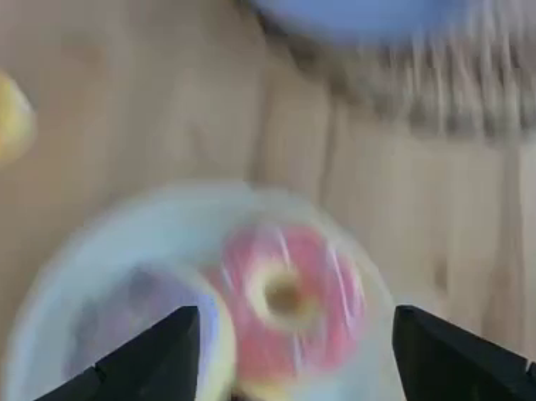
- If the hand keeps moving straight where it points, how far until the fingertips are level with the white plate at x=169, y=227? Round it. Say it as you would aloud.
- five inches
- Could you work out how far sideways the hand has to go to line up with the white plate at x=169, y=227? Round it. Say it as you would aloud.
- left by two inches
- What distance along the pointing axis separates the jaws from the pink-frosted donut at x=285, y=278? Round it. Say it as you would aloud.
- four inches
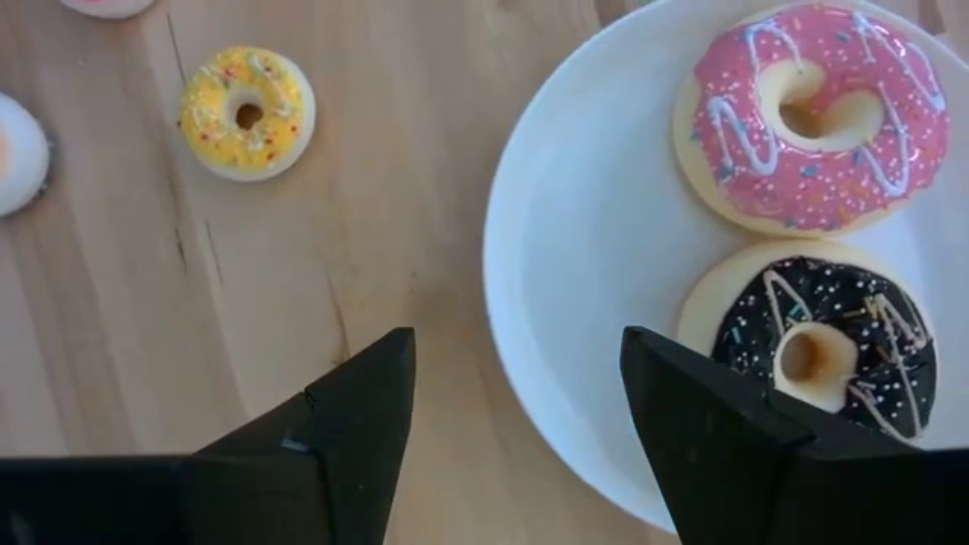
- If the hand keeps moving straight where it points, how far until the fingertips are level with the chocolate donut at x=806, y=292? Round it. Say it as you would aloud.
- two inches
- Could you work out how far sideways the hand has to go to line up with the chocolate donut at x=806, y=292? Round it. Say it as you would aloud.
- right by four inches
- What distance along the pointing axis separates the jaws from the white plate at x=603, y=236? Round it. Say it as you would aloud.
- three inches
